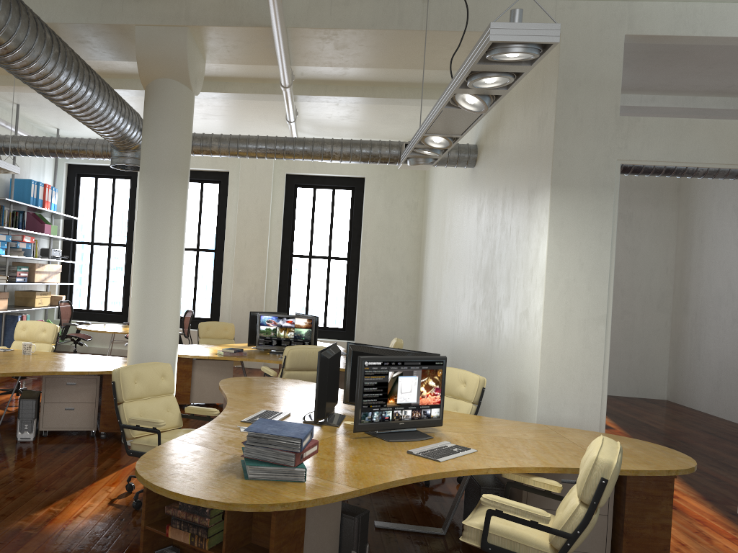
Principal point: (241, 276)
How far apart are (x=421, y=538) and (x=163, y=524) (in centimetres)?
204

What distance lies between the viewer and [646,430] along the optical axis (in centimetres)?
899

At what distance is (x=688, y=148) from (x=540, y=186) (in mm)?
1211

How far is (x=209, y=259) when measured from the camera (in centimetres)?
1986

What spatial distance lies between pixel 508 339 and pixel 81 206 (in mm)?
14623

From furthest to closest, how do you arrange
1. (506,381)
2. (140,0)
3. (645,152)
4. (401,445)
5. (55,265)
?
(55,265), (506,381), (140,0), (645,152), (401,445)

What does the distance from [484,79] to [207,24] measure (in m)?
3.47

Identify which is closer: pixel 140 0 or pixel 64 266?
pixel 140 0

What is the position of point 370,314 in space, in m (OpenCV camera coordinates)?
(2.56, 0.75, 12.68)

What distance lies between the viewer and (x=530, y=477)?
384cm

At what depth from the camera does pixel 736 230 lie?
1034 centimetres

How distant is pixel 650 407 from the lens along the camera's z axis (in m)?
11.1

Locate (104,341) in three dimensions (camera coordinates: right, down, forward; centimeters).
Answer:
(-284, 136, 1329)

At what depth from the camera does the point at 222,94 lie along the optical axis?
8871 mm

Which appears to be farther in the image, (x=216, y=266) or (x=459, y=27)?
(x=216, y=266)

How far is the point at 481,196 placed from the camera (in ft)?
26.7

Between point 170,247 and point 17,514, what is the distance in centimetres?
291

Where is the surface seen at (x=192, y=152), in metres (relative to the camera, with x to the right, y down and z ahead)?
(-0.68, -1.75, 8.99)

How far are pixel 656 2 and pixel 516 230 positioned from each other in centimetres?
232

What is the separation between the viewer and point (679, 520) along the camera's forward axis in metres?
5.25

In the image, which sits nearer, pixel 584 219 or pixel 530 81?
pixel 584 219

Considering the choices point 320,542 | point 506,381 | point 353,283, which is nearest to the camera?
point 320,542

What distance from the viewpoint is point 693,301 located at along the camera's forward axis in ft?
37.4
